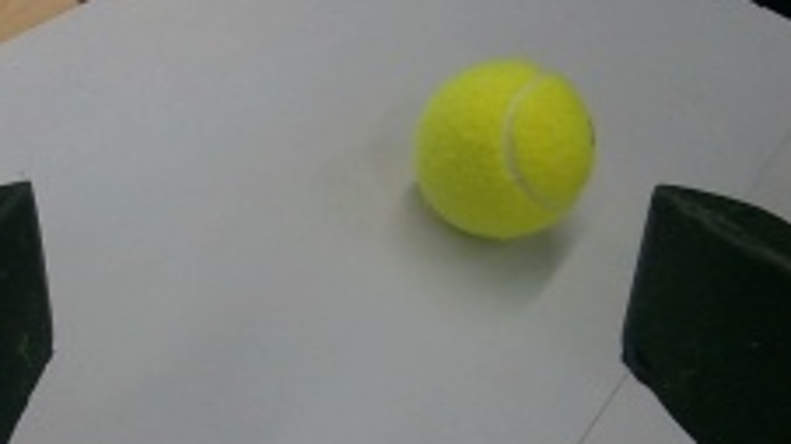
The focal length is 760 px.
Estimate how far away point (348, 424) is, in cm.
25.1
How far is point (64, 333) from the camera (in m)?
0.260
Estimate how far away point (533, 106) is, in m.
0.262
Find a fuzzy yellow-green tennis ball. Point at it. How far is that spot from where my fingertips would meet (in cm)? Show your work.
Where the fingertips would meet: at (323, 260), depth ≈ 10.8 cm
Fuzzy yellow-green tennis ball: at (505, 138), depth ≈ 26.2 cm
Ahead = object depth - fingertip depth = 26.2 - 10.8 = 15.4 cm
Right of the fingertips ≈ 7.0 cm
Down from the fingertips ≈ -4.9 cm
Total distance = √(ahead² + right² + down²) = √(15.4² + 7.0² + (-4.9)²) = 17.6 cm
